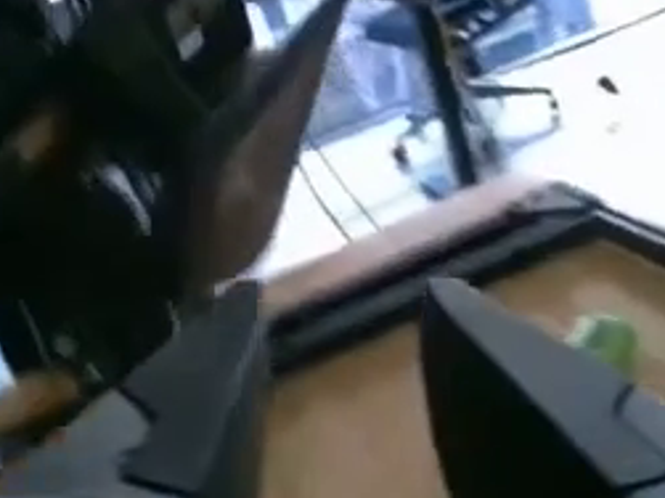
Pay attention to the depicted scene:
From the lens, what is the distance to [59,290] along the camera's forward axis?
0.233m

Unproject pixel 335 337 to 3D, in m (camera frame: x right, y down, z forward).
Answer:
(0.001, 0.066, 0.667)

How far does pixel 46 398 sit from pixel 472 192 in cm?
43.1

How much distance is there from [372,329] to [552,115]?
301.6 centimetres

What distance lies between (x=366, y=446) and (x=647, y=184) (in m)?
2.455

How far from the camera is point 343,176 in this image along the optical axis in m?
3.563

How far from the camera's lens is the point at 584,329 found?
0.559 m

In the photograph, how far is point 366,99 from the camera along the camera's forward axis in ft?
12.311

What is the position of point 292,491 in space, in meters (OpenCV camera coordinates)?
(-0.025, 0.146, 0.538)

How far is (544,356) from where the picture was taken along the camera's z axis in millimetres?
84

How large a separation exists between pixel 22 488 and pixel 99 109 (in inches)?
8.48

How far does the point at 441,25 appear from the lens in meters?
2.642

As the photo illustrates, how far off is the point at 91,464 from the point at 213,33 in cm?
24.6

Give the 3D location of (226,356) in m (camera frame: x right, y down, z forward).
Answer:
(-0.010, 0.010, 0.082)

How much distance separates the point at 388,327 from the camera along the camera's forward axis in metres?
0.678

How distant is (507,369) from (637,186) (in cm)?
287.4

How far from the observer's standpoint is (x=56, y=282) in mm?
231

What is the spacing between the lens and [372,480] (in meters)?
0.526
